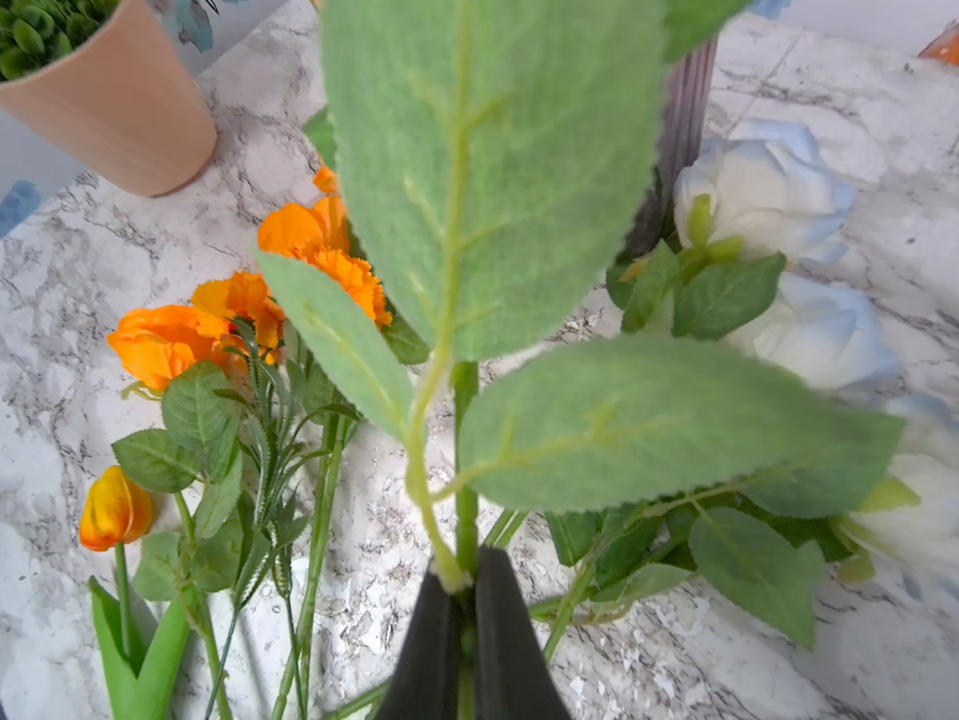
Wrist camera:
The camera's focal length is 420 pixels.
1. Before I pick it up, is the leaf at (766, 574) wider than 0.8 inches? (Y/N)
Y
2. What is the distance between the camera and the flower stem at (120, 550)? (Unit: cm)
around 25.6 centimeters
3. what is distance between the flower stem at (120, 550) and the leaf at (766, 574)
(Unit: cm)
around 33.9 centimeters
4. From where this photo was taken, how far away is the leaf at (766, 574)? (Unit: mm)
around 163 millimeters
